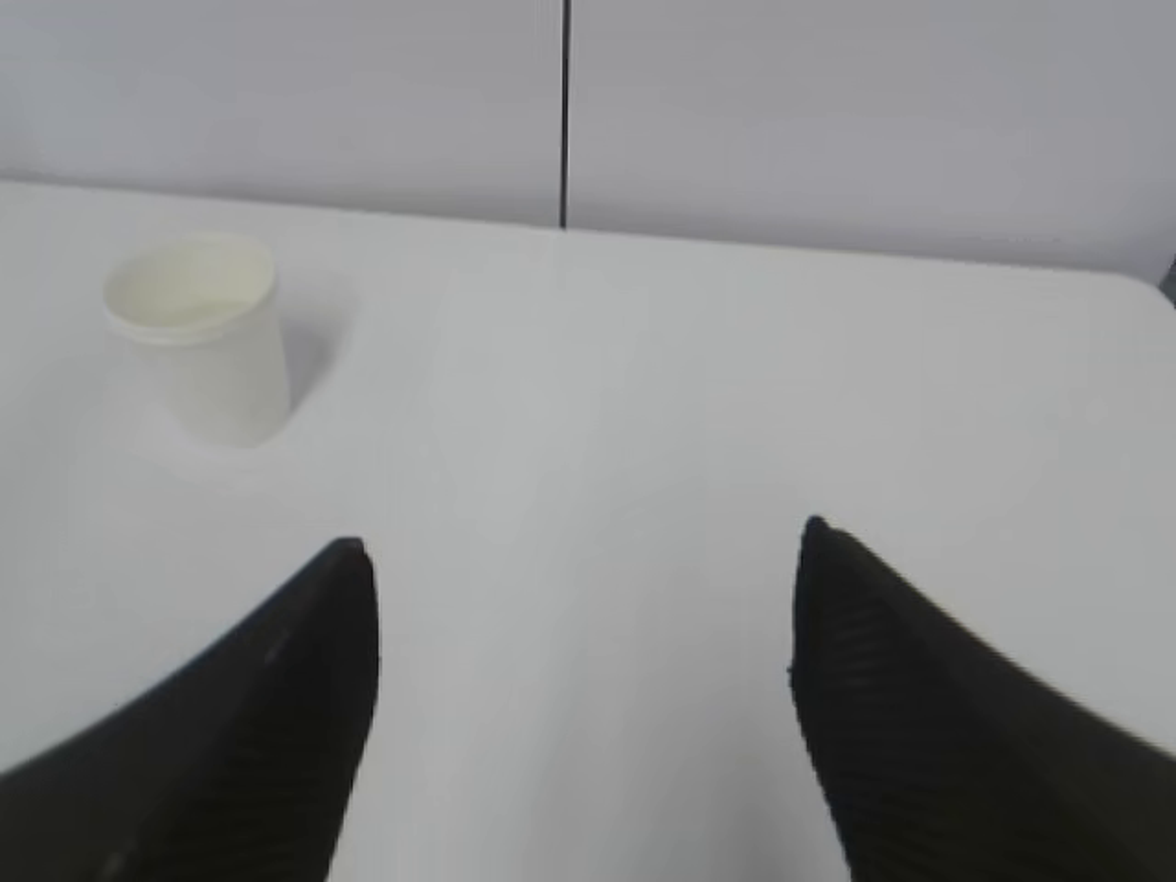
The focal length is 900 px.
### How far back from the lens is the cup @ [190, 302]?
Approx. 44.4 cm.

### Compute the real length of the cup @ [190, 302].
Approx. 9.7 cm.

